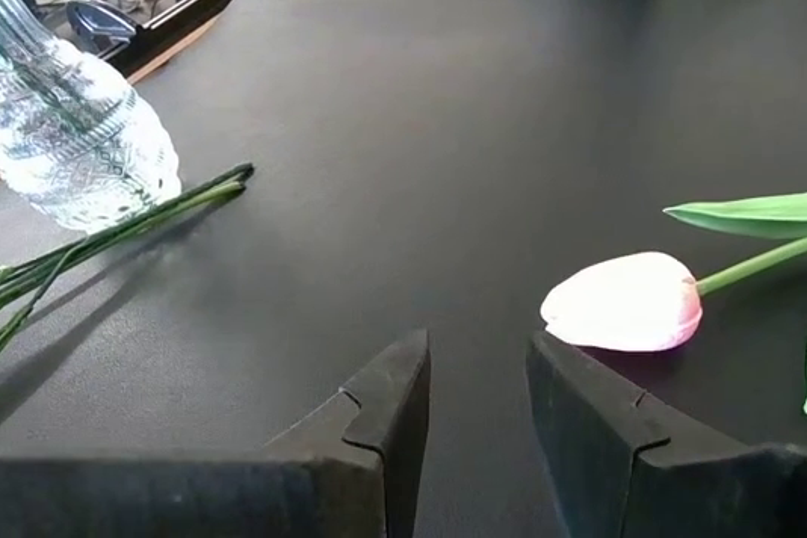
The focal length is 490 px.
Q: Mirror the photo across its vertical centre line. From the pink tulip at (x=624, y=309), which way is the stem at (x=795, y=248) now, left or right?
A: Left
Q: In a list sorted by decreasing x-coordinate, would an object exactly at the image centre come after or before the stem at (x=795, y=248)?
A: After
